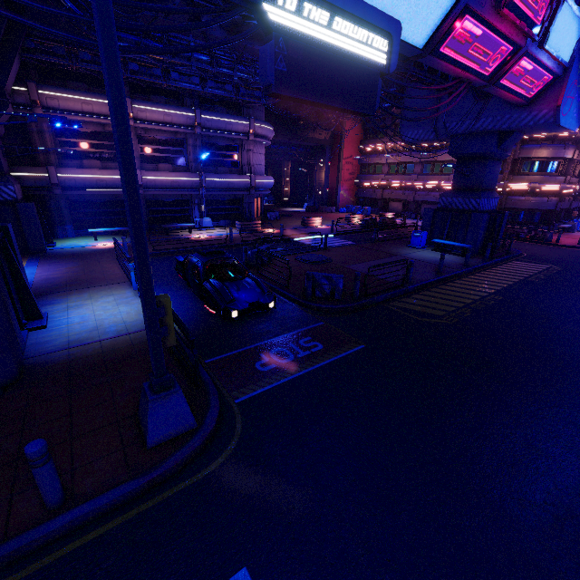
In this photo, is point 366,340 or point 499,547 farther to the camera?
point 366,340

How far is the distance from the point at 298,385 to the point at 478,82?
14399 millimetres

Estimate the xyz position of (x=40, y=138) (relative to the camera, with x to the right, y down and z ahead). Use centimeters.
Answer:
(-1618, -984, 1880)

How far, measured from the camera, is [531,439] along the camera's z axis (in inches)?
217

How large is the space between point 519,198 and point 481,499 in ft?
113

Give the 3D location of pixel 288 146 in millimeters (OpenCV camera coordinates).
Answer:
(-194, -20478, 41344)

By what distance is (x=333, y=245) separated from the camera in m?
22.0

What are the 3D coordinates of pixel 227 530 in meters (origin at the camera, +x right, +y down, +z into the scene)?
(-0.86, 3.27, 3.94)

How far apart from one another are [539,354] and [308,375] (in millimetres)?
6813

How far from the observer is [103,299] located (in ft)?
35.1

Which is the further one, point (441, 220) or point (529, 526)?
point (441, 220)

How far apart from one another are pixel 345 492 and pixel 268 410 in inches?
83.8

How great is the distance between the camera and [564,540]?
3941 mm

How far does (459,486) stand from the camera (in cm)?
461

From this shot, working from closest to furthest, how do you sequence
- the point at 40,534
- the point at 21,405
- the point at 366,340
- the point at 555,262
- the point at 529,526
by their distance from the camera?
the point at 40,534, the point at 529,526, the point at 21,405, the point at 366,340, the point at 555,262

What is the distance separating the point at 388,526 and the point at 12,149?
26.8 meters

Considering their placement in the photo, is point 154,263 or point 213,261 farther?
point 154,263

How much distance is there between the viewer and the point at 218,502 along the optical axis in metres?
4.28

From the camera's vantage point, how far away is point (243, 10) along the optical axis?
6.27 metres

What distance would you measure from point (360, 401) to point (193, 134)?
82.1 feet

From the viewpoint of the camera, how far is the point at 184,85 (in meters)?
20.0

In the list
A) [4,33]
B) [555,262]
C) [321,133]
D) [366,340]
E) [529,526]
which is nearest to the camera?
[529,526]

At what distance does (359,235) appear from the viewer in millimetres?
26547
